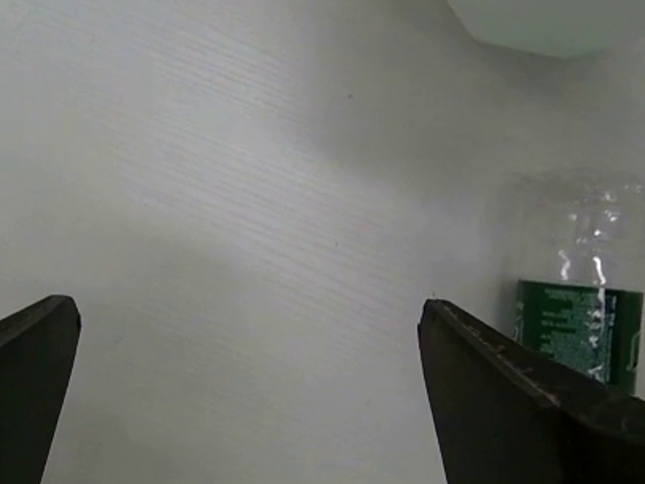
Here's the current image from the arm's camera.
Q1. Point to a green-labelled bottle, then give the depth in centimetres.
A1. (580, 331), 32 centimeters

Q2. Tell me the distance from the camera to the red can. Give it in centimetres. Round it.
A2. no red can in view

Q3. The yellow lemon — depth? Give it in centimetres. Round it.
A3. not visible

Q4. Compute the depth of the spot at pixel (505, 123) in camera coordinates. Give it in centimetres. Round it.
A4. 38 centimeters

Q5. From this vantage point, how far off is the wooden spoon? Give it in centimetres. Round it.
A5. not in the image

